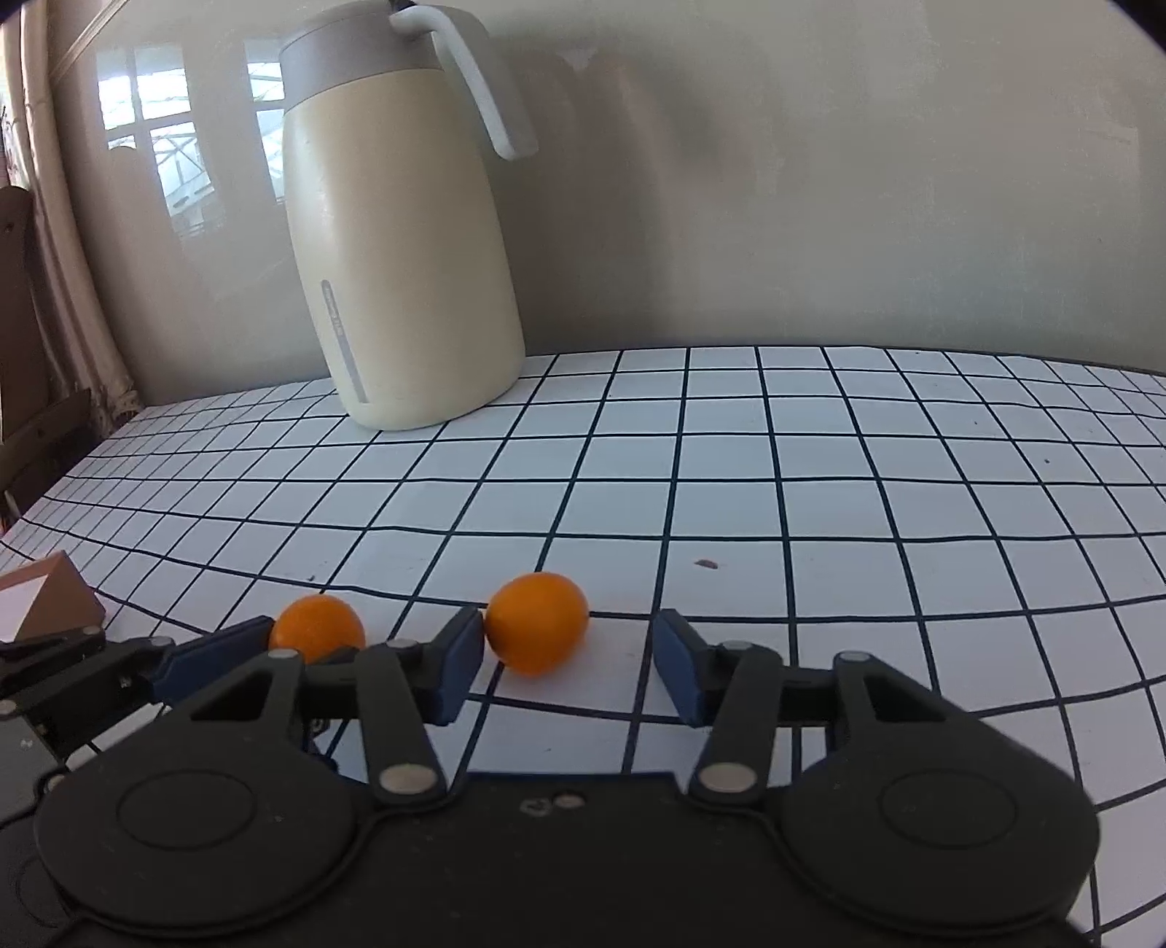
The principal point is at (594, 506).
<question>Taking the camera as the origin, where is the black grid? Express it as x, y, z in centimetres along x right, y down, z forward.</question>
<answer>(18.4, 0.3, 19.2)</answer>
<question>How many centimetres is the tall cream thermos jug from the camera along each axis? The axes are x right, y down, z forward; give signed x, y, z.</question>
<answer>(-10.1, -16.6, 25.0)</answer>
